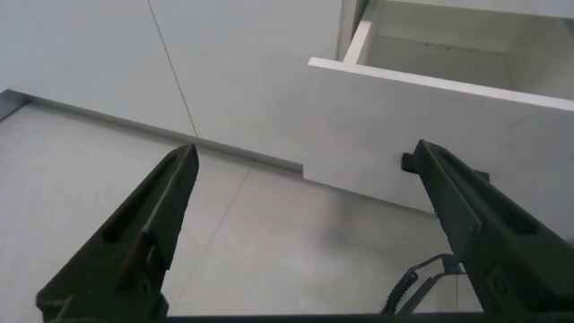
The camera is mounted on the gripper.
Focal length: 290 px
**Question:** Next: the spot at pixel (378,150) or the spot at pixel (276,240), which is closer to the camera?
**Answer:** Looks like the spot at pixel (378,150).

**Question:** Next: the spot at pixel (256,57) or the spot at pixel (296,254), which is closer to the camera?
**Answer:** Looks like the spot at pixel (256,57).

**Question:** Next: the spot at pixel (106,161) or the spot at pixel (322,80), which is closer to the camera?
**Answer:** Looks like the spot at pixel (322,80).

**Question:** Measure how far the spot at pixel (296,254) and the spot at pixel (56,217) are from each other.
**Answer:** They're about 0.657 meters apart.

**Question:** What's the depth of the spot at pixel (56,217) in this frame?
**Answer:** I'd estimate 0.774 meters.

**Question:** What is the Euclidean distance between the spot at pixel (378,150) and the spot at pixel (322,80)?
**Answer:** roughly 0.115 meters

